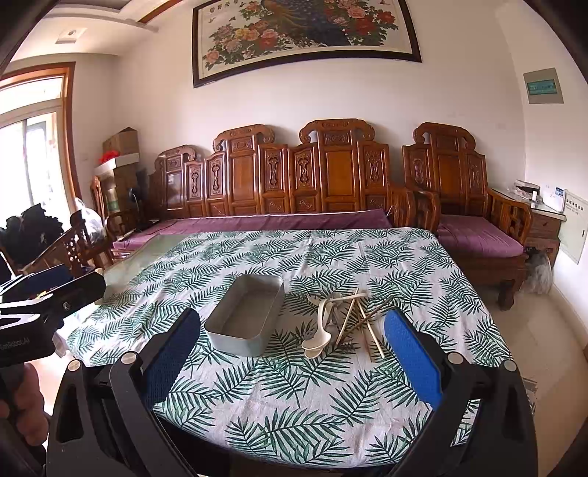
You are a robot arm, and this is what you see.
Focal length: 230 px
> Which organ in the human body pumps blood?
The heart
> I'd like to know the distance between point column 342, row 211 and point column 408, row 294. (Unit: millimeters)
1064 millimeters
> Camera-to-grey rectangular metal tray near column 245, row 316 range? (Unit: millimeters)
495 millimeters
> 300 millimeters — is point column 463, row 318 closer than that to the camera?
no
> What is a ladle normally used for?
It is used for scooping and serving liquids such as soup.
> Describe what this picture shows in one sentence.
Two gripper jaws with blue pads reach over a table with a leaf-print cloth, a grey tray and a pile of utensils, in a room with carved wooden seating and a large framed floral picture.
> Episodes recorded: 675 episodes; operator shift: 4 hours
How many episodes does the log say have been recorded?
675 episodes
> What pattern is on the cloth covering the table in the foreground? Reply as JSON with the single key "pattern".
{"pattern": "green leaves"}
